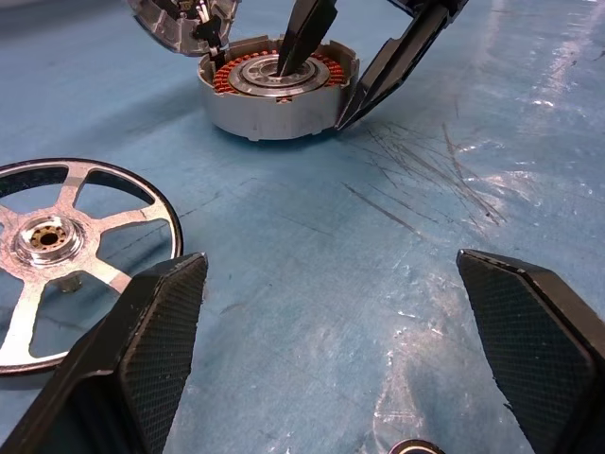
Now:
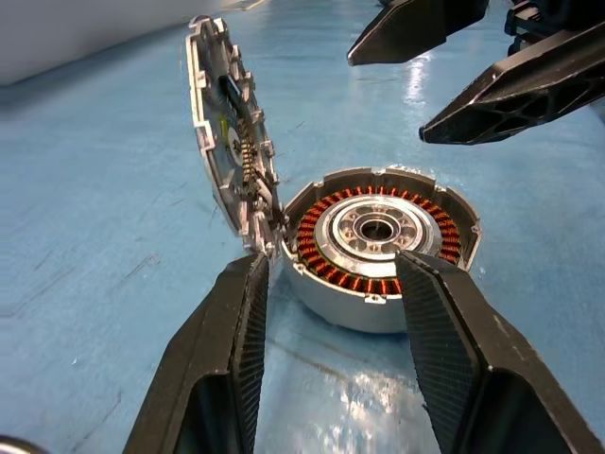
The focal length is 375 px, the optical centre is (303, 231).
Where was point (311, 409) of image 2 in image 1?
[373, 242]
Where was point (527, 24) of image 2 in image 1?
out of view
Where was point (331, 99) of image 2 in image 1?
[460, 27]
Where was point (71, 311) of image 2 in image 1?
[187, 138]
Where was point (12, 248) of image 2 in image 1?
[149, 90]
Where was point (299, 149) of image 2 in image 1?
hidden
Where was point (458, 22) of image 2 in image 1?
out of view
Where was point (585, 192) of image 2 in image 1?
out of view
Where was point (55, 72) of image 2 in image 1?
out of view
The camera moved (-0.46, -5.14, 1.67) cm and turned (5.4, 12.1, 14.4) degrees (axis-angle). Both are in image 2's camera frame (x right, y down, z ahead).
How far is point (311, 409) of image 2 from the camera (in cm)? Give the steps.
In image 1: (373, 242)
Lens distortion: small
With the camera's turn undone = (373, 242) rotated by (-5.4, -12.1, -14.4) degrees = (299, 269)
Shift in y = 269 − 409 = -140 px
Pixels from centre = 269 − 231 = 38 px
Depth = (focal length × move down − pixels from centre × move ahead) / shift = (375 × (-5.14) − 38 × 1.67) / (-140) = (-1927.5 − 63.46) / (-140) = -1990.96 / (-140) = 14.2 cm
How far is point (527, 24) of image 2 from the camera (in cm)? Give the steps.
In image 1: out of view, so can't triangulate
Depth by eye ≈ 15.2 cm
